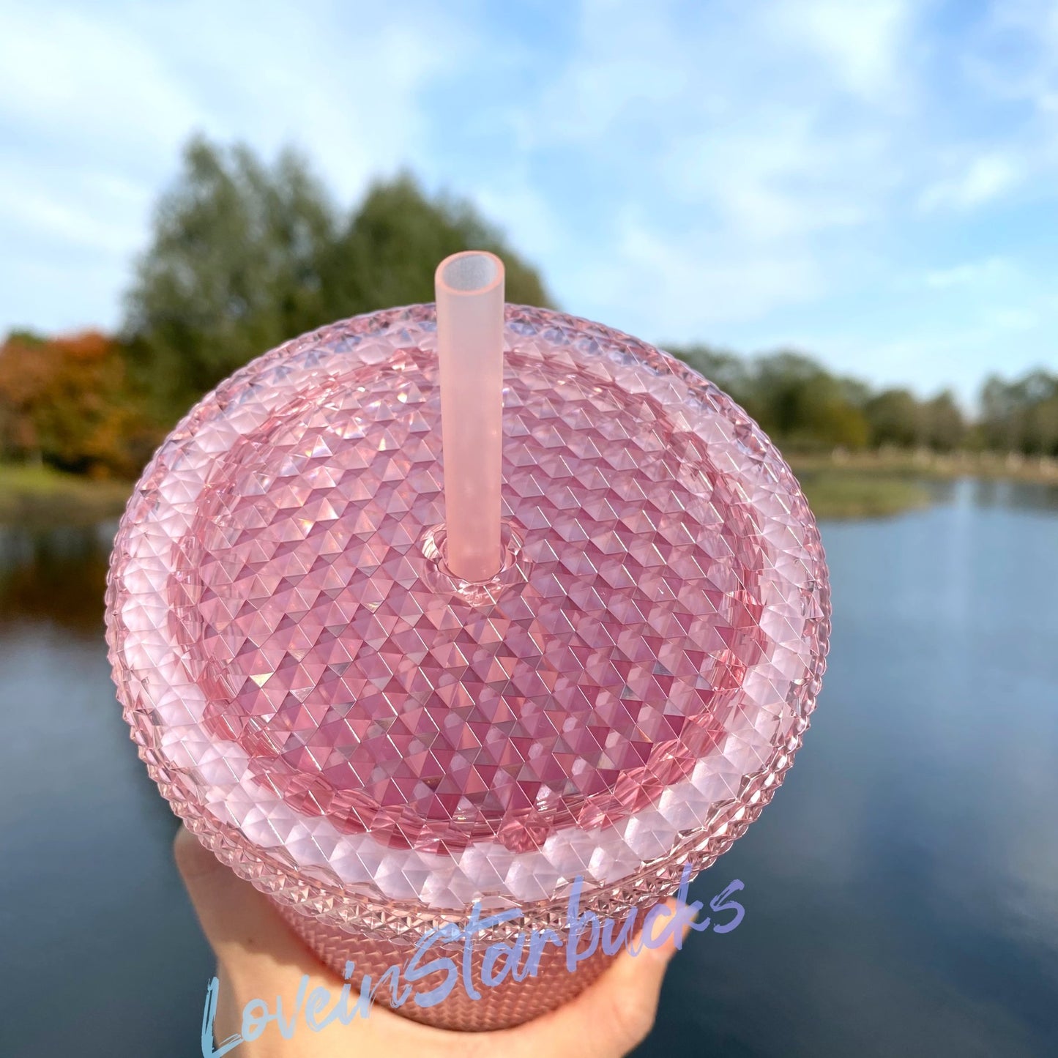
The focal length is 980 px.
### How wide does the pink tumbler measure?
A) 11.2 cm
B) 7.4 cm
A) 11.2 cm

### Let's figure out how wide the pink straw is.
0.8 cm

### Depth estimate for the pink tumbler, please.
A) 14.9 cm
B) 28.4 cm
A) 14.9 cm

